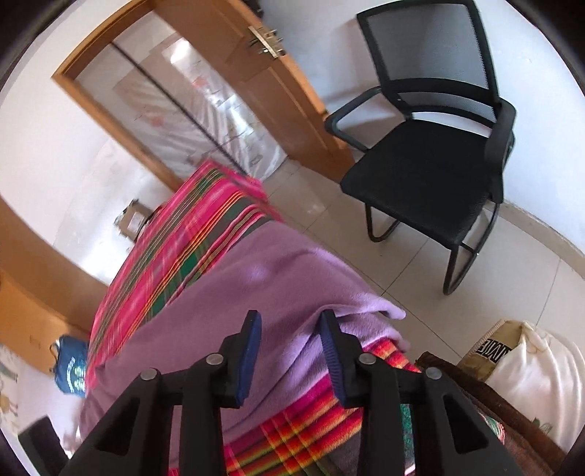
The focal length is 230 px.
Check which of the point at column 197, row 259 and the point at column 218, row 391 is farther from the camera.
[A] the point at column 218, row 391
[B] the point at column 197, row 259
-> B
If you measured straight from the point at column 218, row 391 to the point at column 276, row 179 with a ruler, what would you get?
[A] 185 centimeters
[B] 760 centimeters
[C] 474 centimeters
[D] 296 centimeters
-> A
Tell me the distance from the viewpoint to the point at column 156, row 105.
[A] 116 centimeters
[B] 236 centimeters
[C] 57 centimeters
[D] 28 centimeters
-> A
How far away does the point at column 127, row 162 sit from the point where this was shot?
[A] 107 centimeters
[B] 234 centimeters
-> A
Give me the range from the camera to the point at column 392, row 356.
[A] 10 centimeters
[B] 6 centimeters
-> A
